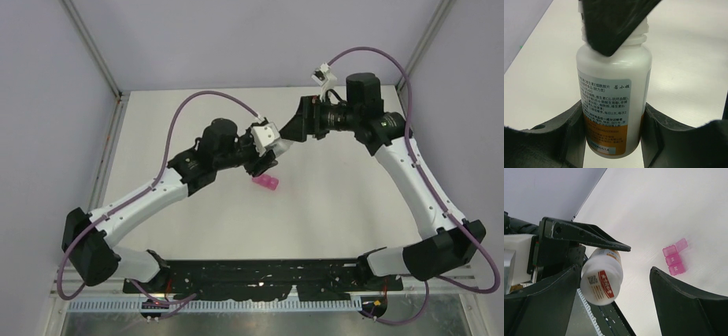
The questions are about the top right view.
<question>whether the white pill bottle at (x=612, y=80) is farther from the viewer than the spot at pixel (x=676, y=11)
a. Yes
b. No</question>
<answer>b. No</answer>
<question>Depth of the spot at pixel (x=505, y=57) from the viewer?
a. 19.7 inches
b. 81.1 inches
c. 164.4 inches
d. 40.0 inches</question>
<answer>a. 19.7 inches</answer>
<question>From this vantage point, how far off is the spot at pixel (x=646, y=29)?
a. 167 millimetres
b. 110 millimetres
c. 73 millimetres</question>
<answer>c. 73 millimetres</answer>
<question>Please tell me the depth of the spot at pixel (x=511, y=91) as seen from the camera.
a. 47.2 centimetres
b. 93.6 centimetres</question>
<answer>a. 47.2 centimetres</answer>
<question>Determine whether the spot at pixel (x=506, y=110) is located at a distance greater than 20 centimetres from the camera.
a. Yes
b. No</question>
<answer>a. Yes</answer>
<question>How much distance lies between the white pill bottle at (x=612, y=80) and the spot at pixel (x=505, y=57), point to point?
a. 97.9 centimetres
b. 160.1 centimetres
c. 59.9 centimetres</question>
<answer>c. 59.9 centimetres</answer>
